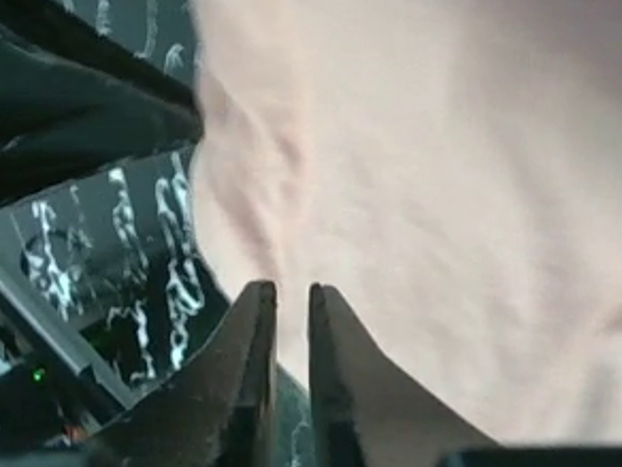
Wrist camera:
distance between the cloth at (x=505, y=94) and pixel (x=24, y=171)	16cm.
pixel (x=154, y=254)–pixel (x=516, y=337) distance	26cm.
range to pixel (x=24, y=171)	27cm.
foreground pick, the cloth at (x=505, y=94) vs pixel (x=33, y=9)	The cloth at (x=505, y=94).
